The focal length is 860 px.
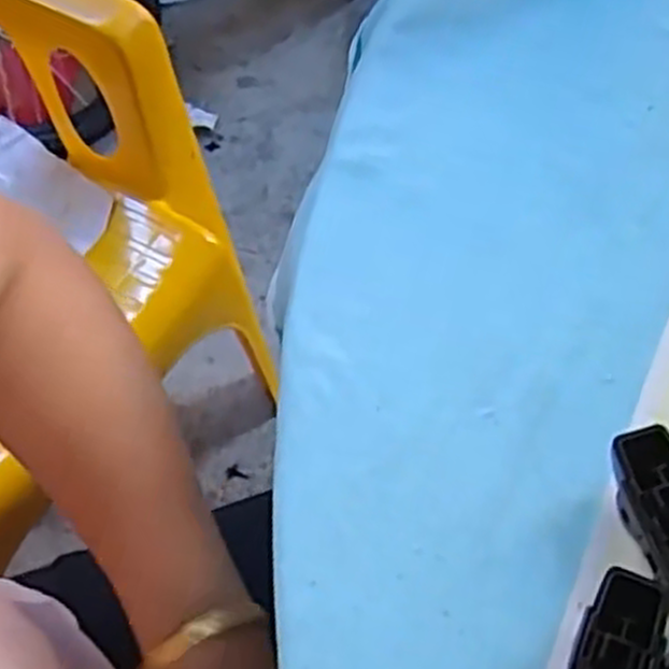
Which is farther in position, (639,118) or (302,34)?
(302,34)

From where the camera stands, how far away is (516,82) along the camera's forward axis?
368mm

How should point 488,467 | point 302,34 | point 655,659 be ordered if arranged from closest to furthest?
point 655,659 < point 488,467 < point 302,34

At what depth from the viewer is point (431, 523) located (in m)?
0.268

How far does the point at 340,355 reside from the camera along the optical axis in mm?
305

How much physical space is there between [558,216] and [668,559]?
0.145 metres

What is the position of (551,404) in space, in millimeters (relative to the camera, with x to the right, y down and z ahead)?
(74, 24, 287)

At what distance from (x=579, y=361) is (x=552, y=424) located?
0.088 ft

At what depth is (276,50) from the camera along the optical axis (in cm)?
169.4

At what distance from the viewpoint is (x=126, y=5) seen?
80.2 cm

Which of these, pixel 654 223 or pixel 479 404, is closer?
pixel 479 404

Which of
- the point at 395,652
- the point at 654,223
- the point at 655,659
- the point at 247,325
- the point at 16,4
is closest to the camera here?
the point at 655,659

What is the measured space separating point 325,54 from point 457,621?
1567 millimetres

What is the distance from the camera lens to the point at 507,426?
284 mm

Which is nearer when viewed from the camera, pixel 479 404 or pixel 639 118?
pixel 479 404

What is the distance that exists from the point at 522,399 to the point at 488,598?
0.225 feet

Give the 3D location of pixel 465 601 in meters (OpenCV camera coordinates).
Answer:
(0.039, 0.079, 0.254)

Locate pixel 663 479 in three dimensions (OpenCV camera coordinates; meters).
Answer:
(0.096, 0.042, 0.245)

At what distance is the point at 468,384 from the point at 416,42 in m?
0.177

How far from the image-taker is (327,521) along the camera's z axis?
272 mm

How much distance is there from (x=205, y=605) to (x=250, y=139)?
131.3 cm

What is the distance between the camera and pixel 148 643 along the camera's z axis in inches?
13.34

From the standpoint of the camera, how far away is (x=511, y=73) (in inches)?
14.62
